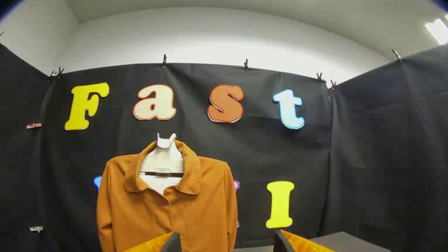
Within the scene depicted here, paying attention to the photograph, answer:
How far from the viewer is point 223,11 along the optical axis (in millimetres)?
1458

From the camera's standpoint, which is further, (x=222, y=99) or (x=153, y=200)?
(x=222, y=99)

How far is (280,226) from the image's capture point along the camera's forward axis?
920mm

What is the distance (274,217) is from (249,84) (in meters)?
0.914

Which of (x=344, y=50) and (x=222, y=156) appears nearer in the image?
(x=222, y=156)

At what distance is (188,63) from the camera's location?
1123mm

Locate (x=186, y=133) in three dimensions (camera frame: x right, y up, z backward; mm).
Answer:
(-191, -40, -967)

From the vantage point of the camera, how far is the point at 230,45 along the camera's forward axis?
1.296 metres

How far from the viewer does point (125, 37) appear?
120.6cm

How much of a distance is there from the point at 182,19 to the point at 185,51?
48.1 cm

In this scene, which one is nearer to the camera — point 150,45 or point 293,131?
point 293,131

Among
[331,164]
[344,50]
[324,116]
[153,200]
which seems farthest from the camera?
[344,50]

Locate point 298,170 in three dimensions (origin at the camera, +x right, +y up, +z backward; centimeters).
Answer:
(43.2, -28.5, -103.1)

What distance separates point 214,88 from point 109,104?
1.987 ft

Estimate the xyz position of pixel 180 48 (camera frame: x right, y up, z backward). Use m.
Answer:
(-0.297, 0.623, -1.214)

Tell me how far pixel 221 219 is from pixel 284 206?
63.2cm

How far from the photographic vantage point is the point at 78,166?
30.67 inches

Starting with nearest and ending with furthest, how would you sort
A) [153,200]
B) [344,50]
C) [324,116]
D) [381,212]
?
[153,200]
[381,212]
[324,116]
[344,50]

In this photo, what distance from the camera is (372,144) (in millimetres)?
866

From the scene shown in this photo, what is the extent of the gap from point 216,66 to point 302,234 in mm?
1314

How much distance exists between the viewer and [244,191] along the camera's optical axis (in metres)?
0.952

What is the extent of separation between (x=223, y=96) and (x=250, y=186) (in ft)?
1.952

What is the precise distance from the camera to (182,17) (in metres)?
1.356
